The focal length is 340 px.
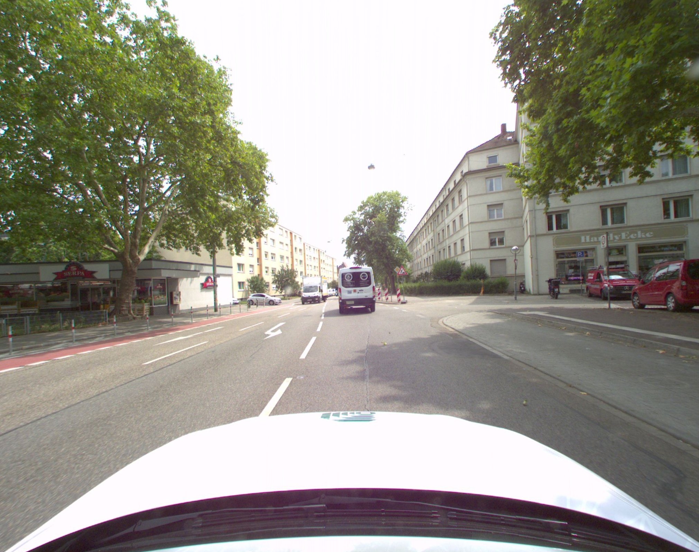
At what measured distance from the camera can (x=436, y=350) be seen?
7643 mm

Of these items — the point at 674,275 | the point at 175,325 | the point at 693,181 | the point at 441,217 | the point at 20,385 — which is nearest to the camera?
the point at 20,385

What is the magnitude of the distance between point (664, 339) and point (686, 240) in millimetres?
23827

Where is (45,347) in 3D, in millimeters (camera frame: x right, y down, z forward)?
(-10752, 2516, 11595)

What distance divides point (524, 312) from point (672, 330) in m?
5.20

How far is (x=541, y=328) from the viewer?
10279 mm

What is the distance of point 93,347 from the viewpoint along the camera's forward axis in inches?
413

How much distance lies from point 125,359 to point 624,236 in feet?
102

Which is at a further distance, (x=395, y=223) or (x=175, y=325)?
(x=395, y=223)

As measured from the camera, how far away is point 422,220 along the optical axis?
3034 inches

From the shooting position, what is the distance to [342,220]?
54.2 m

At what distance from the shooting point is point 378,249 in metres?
54.2

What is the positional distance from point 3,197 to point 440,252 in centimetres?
5228

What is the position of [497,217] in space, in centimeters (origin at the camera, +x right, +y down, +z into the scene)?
(1608, -632, 3718)

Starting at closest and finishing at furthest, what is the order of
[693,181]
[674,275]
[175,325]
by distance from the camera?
[674,275]
[175,325]
[693,181]

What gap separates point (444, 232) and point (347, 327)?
141ft

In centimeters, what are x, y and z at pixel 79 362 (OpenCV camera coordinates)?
(-651, 205, 790)

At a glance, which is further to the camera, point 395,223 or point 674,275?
point 395,223

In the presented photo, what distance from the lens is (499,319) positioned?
41.0 feet

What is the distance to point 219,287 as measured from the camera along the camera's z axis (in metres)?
34.5

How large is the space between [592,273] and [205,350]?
2533 centimetres

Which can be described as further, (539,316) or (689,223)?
(689,223)

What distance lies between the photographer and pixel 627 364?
5883 millimetres
